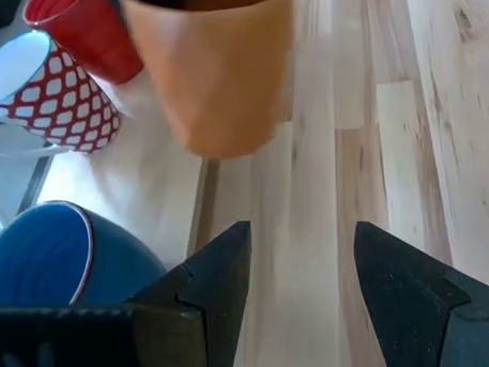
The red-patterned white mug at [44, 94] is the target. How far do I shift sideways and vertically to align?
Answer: left by 21.0 cm, then up by 2.2 cm
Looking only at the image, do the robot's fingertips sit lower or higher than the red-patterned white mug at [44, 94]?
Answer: lower
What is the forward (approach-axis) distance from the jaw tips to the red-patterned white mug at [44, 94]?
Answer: 20.5 cm
